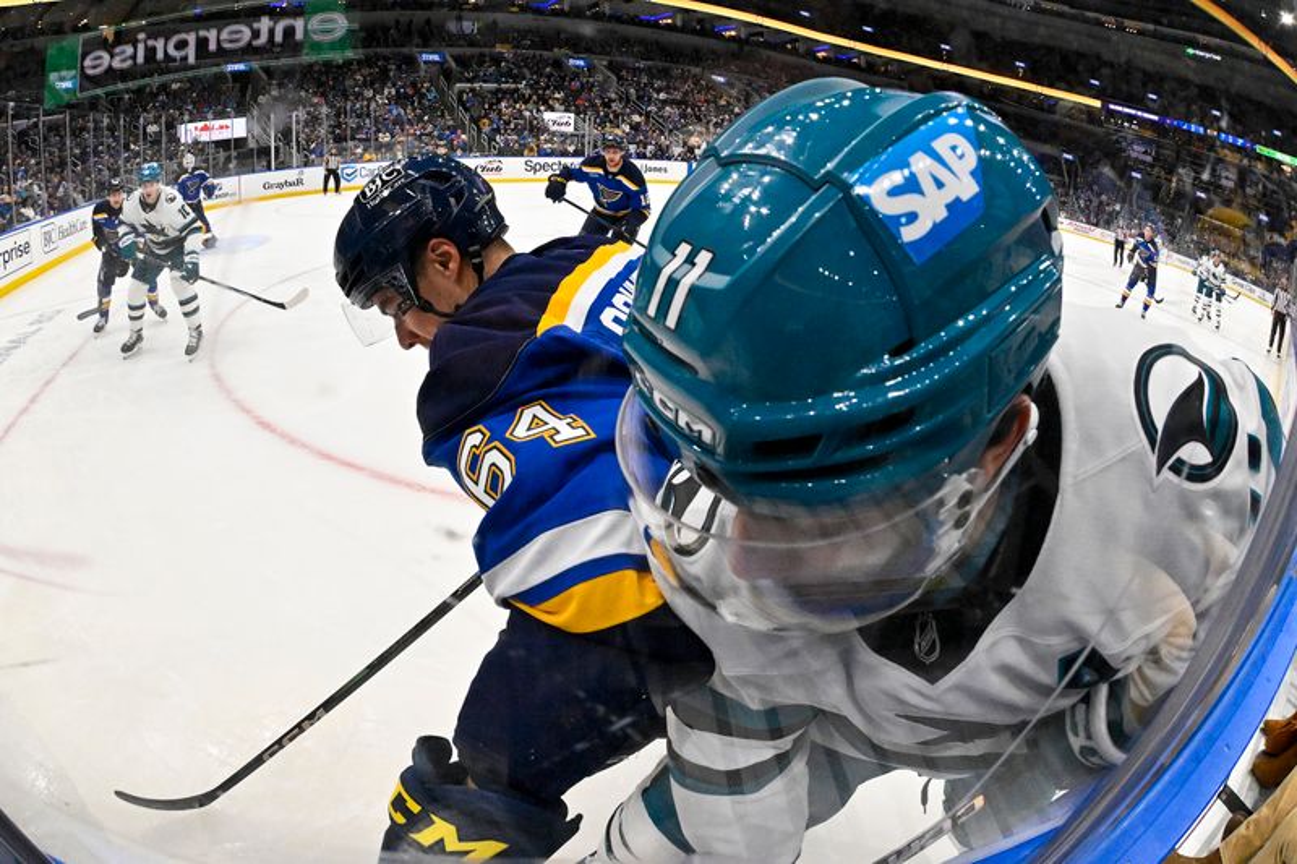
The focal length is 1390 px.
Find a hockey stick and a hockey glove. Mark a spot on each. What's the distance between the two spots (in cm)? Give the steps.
Hockey stick: pixel (310, 714), depth ≈ 215.4 cm
Hockey glove: pixel (466, 816), depth ≈ 176.9 cm
Gap across the image ≈ 29.6 cm
Depth gap = 215.4 − 176.9 = 38.5 cm
Straight-line distance = √(gap across the image² + depth gap²) = √(29.6² + 38.5²) = 48.6 cm
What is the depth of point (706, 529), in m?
1.603
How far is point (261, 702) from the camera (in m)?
2.176
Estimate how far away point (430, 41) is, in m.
2.570
